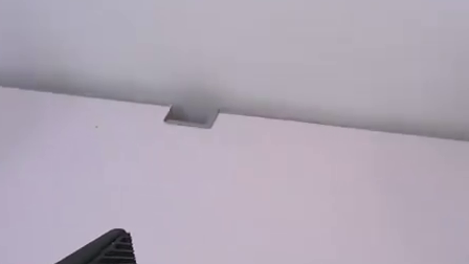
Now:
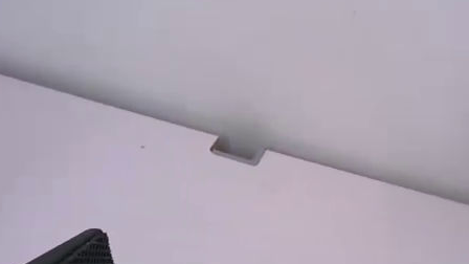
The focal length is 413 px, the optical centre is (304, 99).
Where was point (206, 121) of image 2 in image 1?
[157, 92]
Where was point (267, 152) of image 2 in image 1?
[221, 114]
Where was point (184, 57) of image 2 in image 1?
[123, 33]
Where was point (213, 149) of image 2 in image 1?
[166, 119]
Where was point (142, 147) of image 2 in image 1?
[97, 127]
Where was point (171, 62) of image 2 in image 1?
[111, 40]
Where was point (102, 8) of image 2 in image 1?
out of view
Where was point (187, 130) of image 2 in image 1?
[140, 105]
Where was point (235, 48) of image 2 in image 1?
[170, 16]
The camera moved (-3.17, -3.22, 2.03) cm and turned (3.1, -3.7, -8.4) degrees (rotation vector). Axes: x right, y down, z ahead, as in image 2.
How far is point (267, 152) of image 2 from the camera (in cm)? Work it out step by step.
Match in image 1: (221, 114)
Lens distortion: small
Without the rotation = (221, 114) rotated by (-3.1, 3.7, 8.4) degrees = (245, 126)
Disparity in y = 126 − 152 = -26 px
Pixels from centre = 126 − 99 = 27 px
Depth = (focal length × move down − pixels from centre × move ahead) / disparity = (413 × (-3.22) − 27 × 2.03) / (-26) = (-1329.86 − 54.81) / (-26) = -1384.67 / (-26) = 53.3 cm
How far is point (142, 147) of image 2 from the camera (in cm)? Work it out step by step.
Match in image 1: (97, 127)
Lens distortion: small
Without the rotation = (97, 127) rotated by (-3.1, 3.7, 8.4) degrees = (125, 120)
Disparity in y = 120 − 147 = -27 px
Pixels from centre = 120 − 99 = 21 px
Depth = (focal length × move down − pixels from centre × move ahead) / disparity = (413 × (-3.22) − 21 × 2.03) / (-27) = (-1329.86 − 42.63) / (-27) = -1372.49 / (-27) = 50.8 cm
